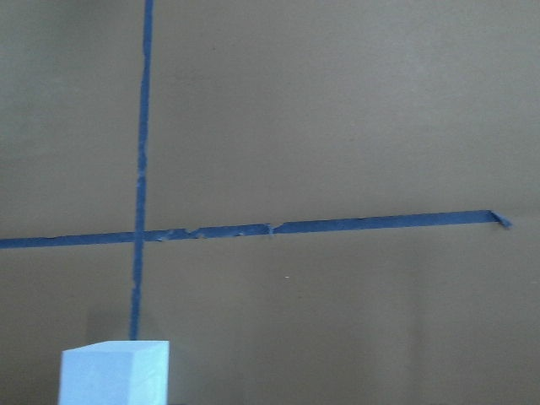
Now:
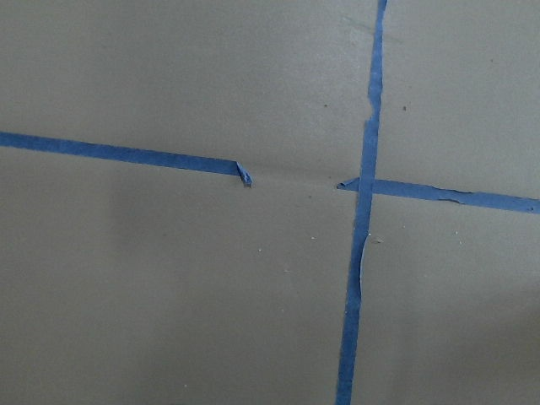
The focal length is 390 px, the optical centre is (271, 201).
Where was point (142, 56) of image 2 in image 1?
[384, 140]
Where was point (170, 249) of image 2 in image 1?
[453, 294]
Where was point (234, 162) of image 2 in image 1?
[489, 211]
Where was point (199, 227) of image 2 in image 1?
[473, 271]
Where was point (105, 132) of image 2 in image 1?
[370, 206]
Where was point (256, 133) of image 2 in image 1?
[501, 183]
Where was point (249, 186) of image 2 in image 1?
[509, 228]
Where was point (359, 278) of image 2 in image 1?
out of view
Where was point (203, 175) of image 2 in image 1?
[464, 227]
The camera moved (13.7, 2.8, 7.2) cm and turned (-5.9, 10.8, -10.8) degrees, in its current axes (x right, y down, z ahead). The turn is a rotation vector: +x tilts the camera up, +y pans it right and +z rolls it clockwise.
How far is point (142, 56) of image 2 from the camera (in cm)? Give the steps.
Match in image 1: (384, 140)
Lens distortion: small
Corrected for the turn = (384, 140) rotated by (5.9, -10.8, 10.8) degrees = (322, 117)
Shift in x = 322 - 142 = 180 px
Pixels from centre = 322 - 271 = 51 px
Depth = (focal length × move right - pixels from centre × move ahead) / shift = (390 × 13.7 - 51 × 7.2) / 180 = (5343 - 367.2) / 180 = 4975.8 / 180 = 27.6 cm
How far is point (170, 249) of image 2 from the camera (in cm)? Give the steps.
Match in image 1: (453, 294)
Lens distortion: small
Corrected for the turn = (453, 294) rotated by (5.9, -10.8, 10.8) degrees = (352, 271)
Shift in x = 352 - 170 = 182 px
Pixels from centre = 352 - 271 = 81 px
Depth = (focal length × move right - pixels from centre × move ahead) / shift = (390 × 13.7 - 81 × 7.2) / 182 = (5343 - 583.2) / 182 = 4759.8 / 182 = 26.2 cm
